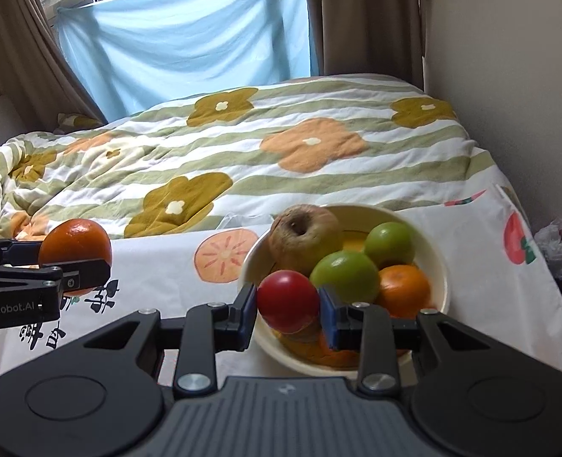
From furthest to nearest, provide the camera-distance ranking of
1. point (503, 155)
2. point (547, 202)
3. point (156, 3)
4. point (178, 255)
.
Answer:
1. point (156, 3)
2. point (503, 155)
3. point (547, 202)
4. point (178, 255)

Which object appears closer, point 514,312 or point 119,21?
point 514,312

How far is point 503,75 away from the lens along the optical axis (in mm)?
722

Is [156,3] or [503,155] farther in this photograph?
[156,3]

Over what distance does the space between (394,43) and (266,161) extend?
3.168 feet

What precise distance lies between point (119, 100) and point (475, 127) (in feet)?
5.738

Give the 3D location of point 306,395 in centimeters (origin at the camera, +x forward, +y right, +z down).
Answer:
(5.6, 0.5, 3.3)

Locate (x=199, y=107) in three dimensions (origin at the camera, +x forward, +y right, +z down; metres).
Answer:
(1.180, -0.329, -0.487)

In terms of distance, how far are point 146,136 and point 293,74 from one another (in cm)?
84.0

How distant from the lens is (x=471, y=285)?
290 millimetres

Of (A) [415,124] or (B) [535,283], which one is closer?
(B) [535,283]

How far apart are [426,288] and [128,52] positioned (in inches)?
67.17

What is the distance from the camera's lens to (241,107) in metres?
1.111

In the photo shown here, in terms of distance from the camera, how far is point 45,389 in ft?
0.148

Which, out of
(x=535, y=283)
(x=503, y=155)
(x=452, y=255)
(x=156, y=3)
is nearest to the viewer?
(x=535, y=283)

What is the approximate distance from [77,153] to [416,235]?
4.071 feet

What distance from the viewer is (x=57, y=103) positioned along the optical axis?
1381 millimetres

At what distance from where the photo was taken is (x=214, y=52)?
1385 millimetres

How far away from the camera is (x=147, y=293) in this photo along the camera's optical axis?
13.84 inches

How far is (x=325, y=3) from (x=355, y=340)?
4.678 ft

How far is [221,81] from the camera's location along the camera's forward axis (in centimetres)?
148.5

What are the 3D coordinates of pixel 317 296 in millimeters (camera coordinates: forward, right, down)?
(140, 16, 31)

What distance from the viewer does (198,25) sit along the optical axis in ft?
4.197
